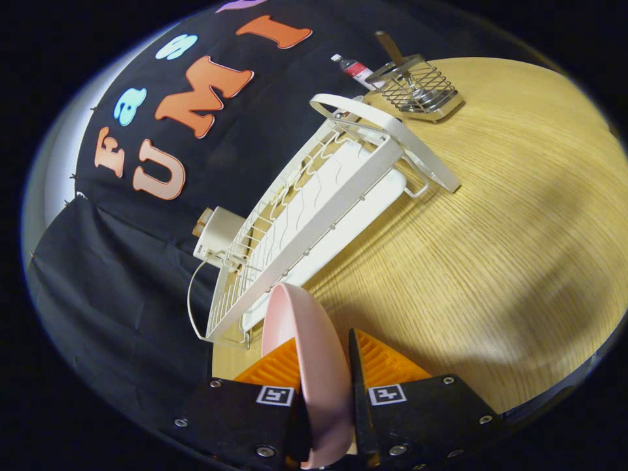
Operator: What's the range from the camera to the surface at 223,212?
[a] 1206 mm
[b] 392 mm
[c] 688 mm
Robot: [c] 688 mm
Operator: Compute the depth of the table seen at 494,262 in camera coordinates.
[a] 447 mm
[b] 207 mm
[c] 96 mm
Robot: [c] 96 mm
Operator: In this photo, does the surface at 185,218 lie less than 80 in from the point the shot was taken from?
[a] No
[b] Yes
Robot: [b] Yes
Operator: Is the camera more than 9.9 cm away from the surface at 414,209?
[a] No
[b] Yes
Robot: [b] Yes
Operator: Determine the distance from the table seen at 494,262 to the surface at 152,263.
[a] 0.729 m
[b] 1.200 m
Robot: [b] 1.200 m
